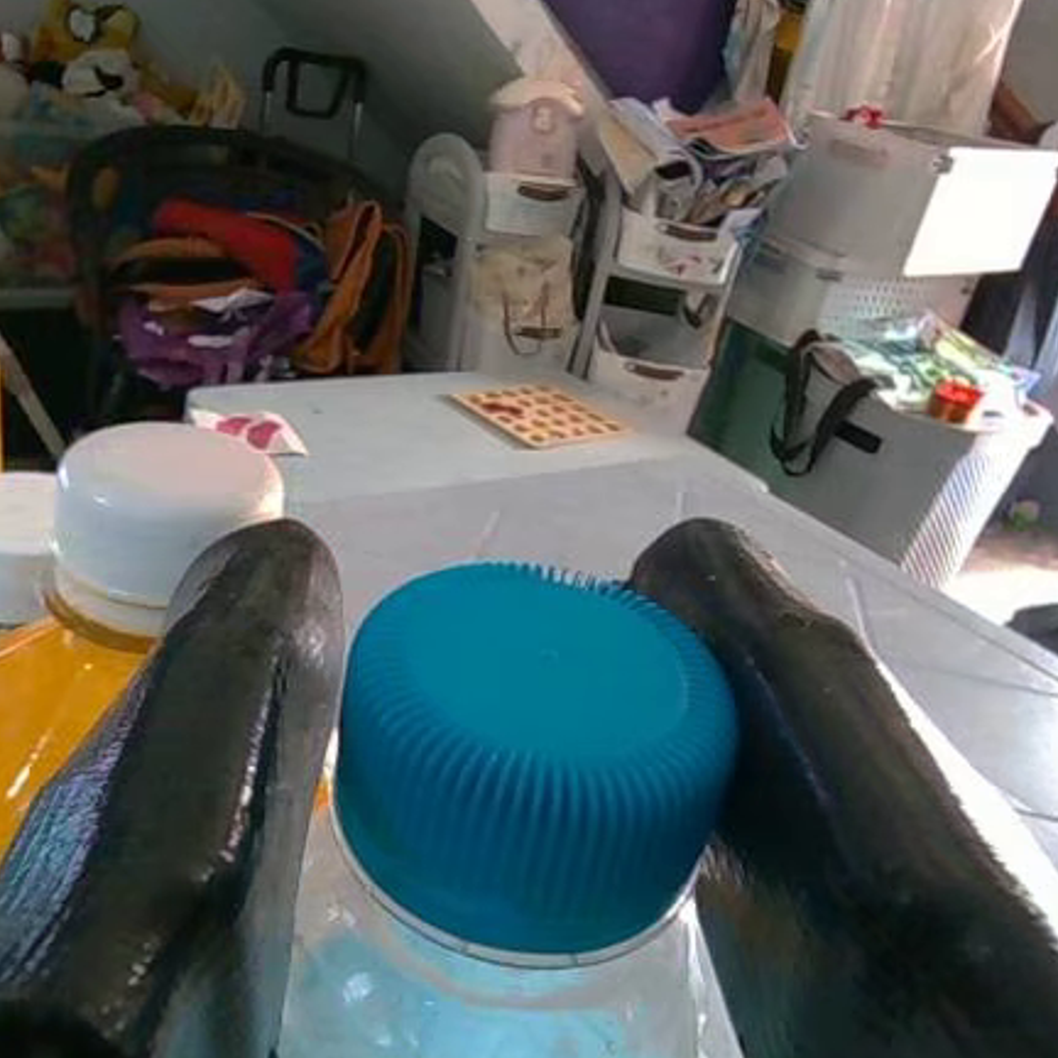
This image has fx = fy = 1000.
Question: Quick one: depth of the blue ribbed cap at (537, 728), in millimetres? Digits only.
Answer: 74

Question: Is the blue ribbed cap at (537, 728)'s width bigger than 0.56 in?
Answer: Yes

